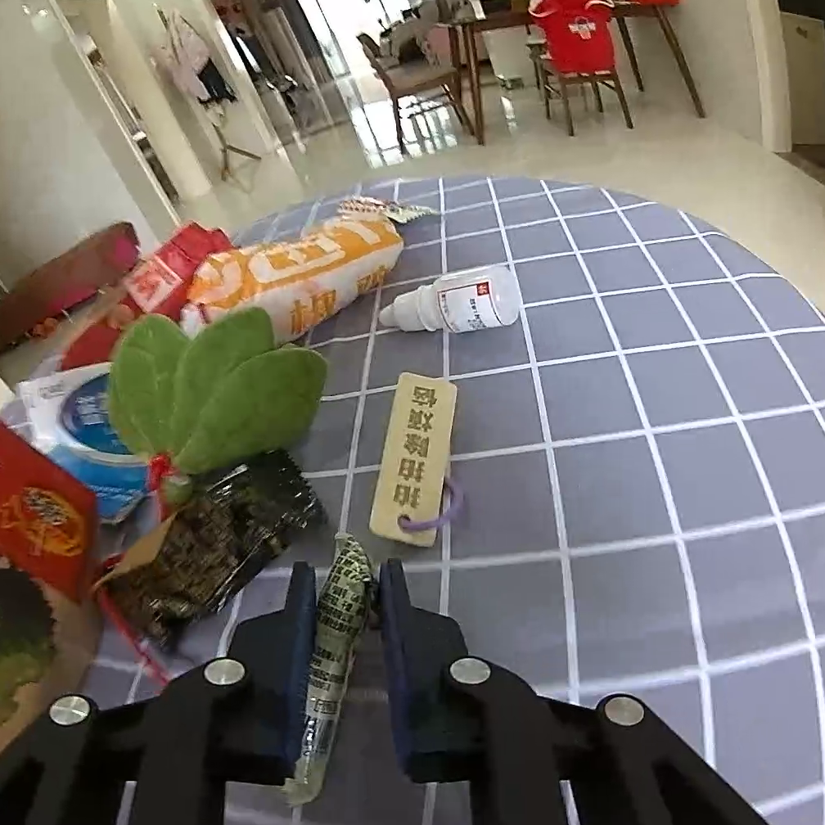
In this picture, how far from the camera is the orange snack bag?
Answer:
The orange snack bag sits about 20.6cm away.
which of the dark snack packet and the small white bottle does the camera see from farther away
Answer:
I think the small white bottle.
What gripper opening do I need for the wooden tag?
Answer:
2.0cm wide.
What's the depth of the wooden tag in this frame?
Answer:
15.0cm.
